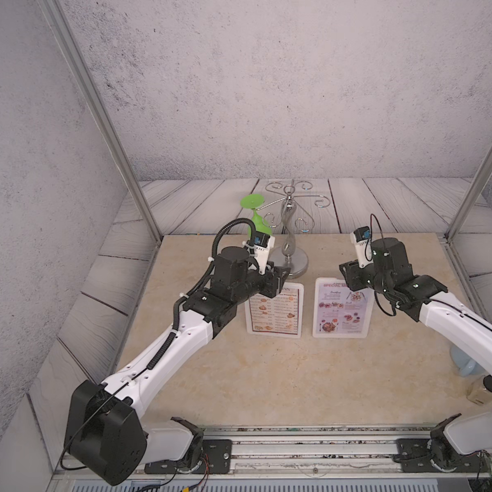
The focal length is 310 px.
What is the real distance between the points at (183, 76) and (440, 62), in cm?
68.5
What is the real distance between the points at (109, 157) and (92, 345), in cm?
56.2
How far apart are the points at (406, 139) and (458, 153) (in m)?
0.19
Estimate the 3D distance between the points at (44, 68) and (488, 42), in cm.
106.7
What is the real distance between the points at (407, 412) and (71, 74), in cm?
123.8
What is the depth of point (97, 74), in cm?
82.6
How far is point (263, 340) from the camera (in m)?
0.95
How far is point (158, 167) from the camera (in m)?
1.04
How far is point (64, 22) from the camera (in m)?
0.73
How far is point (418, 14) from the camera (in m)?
0.74
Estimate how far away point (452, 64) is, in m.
0.82
